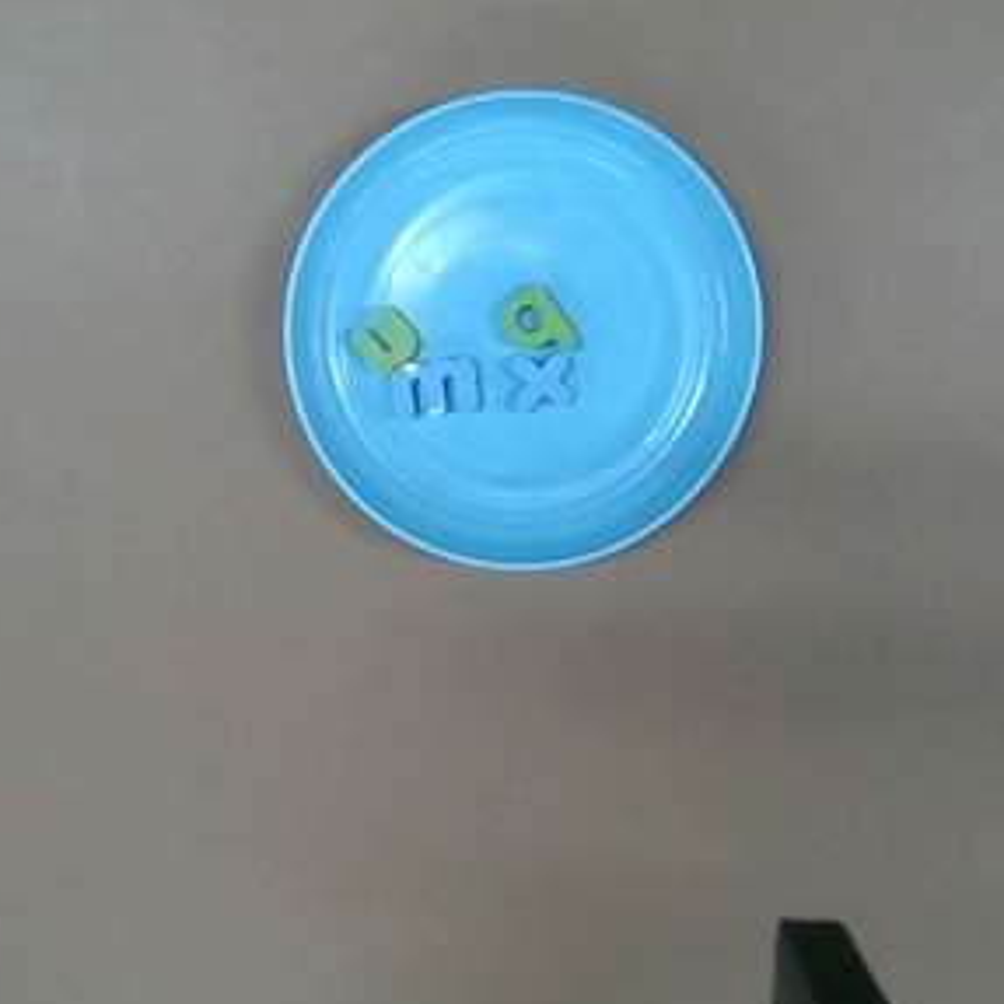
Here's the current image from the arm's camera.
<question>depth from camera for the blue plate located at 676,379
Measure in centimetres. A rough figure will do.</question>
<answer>about 58cm</answer>
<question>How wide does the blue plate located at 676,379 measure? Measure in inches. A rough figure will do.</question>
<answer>about 8in</answer>
